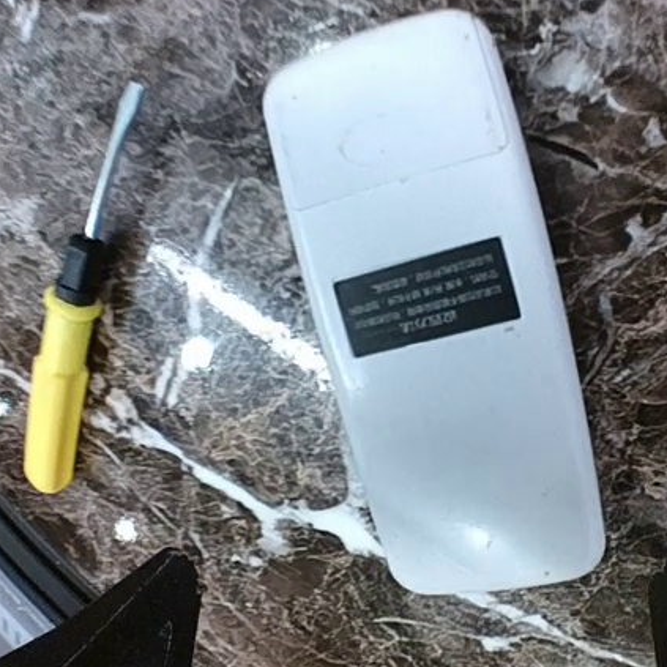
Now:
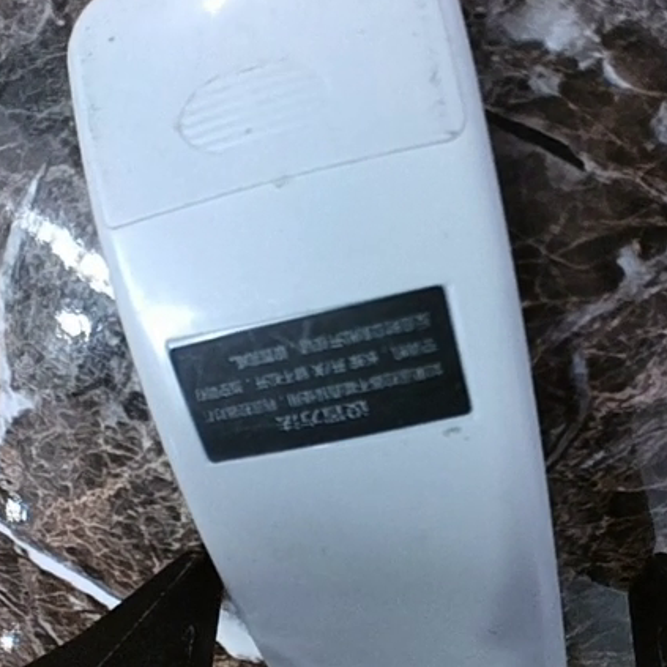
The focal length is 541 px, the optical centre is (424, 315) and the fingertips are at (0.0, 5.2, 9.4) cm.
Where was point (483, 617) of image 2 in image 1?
[537, 481]
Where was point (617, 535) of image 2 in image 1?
[646, 442]
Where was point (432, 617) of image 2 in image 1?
[501, 477]
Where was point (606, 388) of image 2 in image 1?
[626, 320]
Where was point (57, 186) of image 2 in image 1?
[247, 192]
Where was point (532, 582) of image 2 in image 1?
[570, 451]
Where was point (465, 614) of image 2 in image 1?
[524, 476]
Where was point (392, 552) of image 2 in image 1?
[471, 420]
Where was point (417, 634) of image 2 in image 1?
[490, 493]
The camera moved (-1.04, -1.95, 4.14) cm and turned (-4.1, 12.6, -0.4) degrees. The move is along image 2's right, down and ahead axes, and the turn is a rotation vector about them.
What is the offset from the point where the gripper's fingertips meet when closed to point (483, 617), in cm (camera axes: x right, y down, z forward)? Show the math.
In image 1: (537, 481)
Lens distortion: too large to triangulate
Depth by eye ≈ 7.5 cm
Right of the camera ≈ 0.9 cm
Down from the camera ≈ 4.7 cm
From the fingertips = (right, down, depth) - fingertips = (0.9, 4.7, 7.5) - (0.0, 5.2, 9.4) = (0.9, -0.5, -1.9) cm
Between the fingers? maybe
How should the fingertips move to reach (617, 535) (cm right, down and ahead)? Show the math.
In image 1: (646, 442)
Lens distortion: large, but it mostly cancels out here
Without the rotation = (646, 442) rotated by (4.1, -12.6, 0.4) degrees = (514, 396)
Parallax in y = 396 - 535 = -139 px
Pixels from centre = 396 - 315 = 81 px
Depth = (focal length · move down - pixels from centre · move ahead) / parallax = (541 · (-1.95) - 81 · 4.14) / (-139) = (-1054.95 - 335.34) / (-139) = -1390.29 / (-139) = 10.0 cm
Right of the camera ≈ 3.9 cm
Down from the camera ≈ 4.5 cm
From the fingertips = (right, down, depth) - fingertips = (3.9, 4.5, 10.0) - (0.0, 5.2, 9.4) = (3.9, -0.7, 0.6) cm
Between the fingers? maybe
